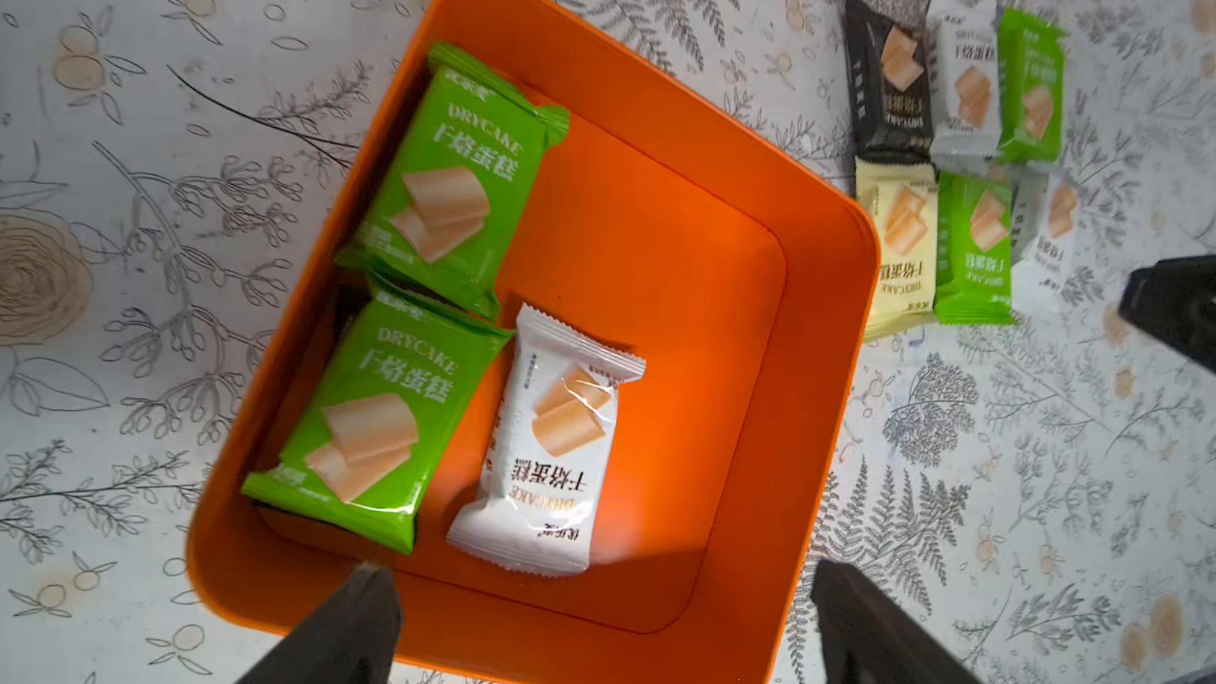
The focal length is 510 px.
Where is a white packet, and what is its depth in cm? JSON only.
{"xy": [524, 527], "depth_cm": 19.0}
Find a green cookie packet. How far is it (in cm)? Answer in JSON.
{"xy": [973, 262], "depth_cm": 28.1}
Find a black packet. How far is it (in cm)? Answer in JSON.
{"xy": [888, 108], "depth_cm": 26.1}
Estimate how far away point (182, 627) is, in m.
0.168
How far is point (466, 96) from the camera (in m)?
0.173
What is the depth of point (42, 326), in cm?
15.9
